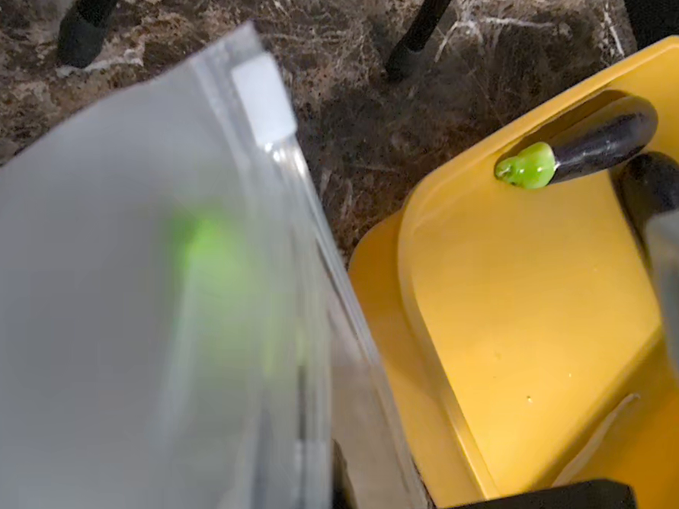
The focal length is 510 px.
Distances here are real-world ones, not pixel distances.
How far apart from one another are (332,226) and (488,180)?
0.137 metres

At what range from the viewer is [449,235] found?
354mm

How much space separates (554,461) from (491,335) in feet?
0.327

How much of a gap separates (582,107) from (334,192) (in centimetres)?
21.8

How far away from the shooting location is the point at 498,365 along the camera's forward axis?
35.5 centimetres

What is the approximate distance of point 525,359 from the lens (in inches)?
14.57

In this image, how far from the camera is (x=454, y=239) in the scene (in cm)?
35.6

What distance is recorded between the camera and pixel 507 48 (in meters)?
0.431

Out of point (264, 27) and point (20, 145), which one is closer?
point (20, 145)

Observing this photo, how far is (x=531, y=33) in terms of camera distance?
45.2cm

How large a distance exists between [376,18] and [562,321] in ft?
0.793

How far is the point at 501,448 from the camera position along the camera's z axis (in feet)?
1.120

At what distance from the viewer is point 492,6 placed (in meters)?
0.431

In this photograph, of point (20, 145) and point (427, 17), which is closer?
point (20, 145)

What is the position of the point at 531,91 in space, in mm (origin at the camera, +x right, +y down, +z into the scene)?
(146, -115, 437)

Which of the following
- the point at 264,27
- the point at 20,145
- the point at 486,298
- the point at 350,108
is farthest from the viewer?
the point at 486,298

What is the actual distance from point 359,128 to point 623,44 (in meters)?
0.335

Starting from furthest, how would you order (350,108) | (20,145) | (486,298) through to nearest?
(486,298) → (350,108) → (20,145)

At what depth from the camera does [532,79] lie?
0.442 meters

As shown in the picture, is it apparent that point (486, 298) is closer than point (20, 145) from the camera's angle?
No

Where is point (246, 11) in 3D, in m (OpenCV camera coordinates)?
(-0.055, -0.127, 0.305)

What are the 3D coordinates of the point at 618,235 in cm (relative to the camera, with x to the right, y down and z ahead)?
(22.8, -1.1, 46.1)

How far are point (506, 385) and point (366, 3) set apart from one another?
25.4 cm
